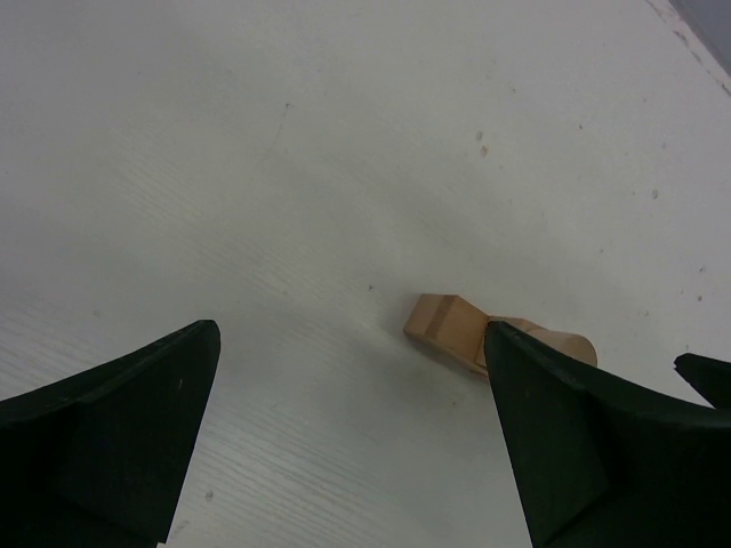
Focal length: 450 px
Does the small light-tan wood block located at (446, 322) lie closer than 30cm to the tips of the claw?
Yes
